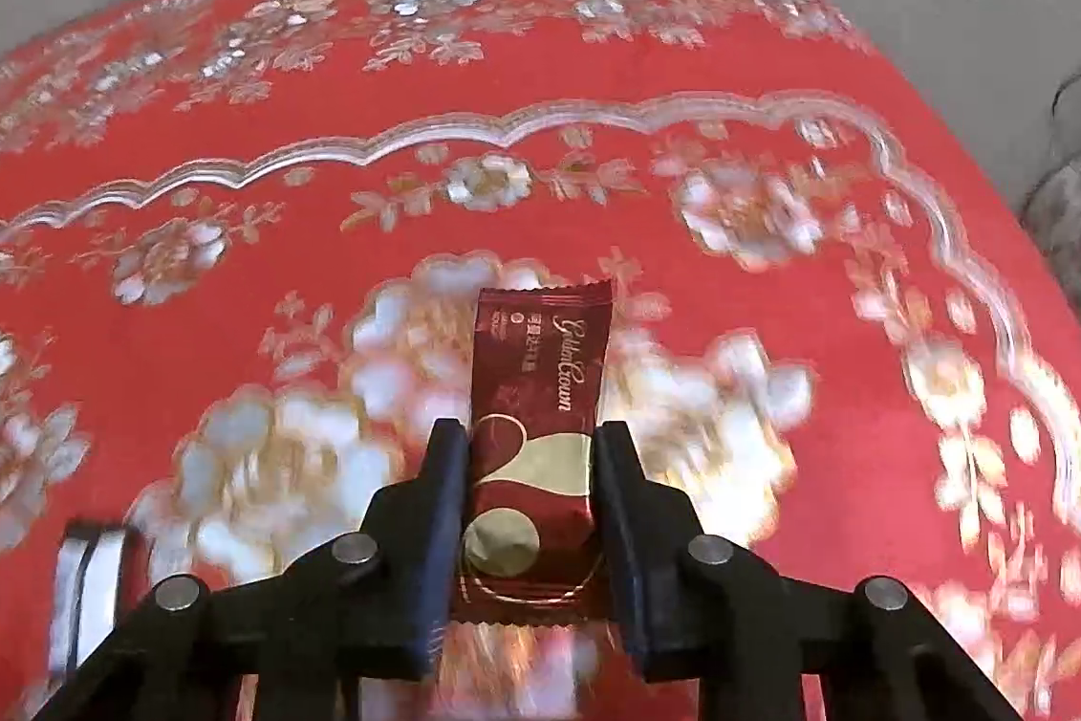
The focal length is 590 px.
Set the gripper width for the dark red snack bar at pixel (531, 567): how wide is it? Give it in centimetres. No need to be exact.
2 centimetres
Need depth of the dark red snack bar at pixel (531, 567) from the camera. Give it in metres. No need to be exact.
0.10 metres
